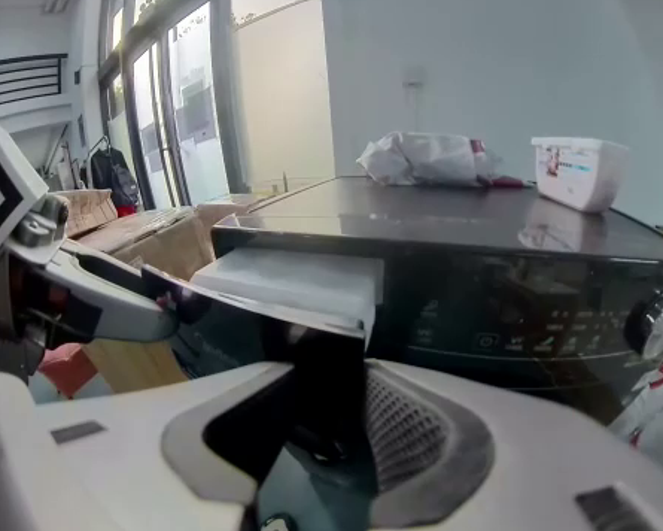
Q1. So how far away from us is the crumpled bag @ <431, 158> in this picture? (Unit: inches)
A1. 14.0 inches

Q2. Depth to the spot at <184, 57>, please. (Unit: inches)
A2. 48.5 inches

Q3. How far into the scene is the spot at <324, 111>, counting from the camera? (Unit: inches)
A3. 45.6 inches

